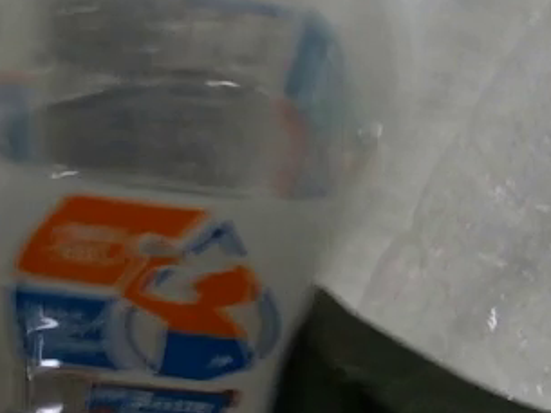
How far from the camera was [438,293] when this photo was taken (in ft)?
0.672

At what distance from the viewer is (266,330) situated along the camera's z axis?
10.8cm

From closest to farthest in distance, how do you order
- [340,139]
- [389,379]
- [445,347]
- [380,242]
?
[389,379] → [340,139] → [380,242] → [445,347]

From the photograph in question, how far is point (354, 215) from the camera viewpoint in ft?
0.598

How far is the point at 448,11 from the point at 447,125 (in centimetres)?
2.8

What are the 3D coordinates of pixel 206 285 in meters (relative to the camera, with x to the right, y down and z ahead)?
(-0.010, 0.011, 0.100)

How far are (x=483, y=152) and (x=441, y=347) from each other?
7.0 centimetres

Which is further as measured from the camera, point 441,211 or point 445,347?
point 445,347

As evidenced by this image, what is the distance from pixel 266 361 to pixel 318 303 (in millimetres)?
12

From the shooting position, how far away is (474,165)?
0.178 meters

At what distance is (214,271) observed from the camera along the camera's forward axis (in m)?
0.099

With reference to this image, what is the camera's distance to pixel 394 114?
16.5 cm

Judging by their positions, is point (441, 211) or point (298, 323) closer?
point (298, 323)

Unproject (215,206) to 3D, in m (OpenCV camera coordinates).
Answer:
(-0.008, 0.000, 0.095)

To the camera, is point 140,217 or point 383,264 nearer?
point 140,217

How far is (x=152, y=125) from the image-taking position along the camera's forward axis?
0.311 ft

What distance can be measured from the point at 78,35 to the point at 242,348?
2.78 inches

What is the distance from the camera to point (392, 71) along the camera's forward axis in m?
0.158

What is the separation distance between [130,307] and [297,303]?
0.083 feet

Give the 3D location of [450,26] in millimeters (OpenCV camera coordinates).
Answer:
(36, -37, 153)

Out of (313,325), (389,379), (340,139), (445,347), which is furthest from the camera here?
(445,347)

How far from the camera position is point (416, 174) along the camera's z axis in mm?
177
